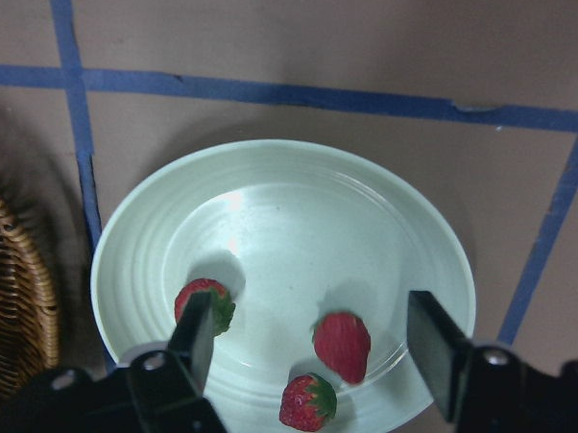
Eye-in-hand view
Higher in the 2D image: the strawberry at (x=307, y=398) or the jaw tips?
the jaw tips

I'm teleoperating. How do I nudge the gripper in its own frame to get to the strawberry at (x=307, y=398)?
0.004 m right, then 0.092 m down, then 0.080 m forward

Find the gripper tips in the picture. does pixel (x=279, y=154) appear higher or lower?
higher

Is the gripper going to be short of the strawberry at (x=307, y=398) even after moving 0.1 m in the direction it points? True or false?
false

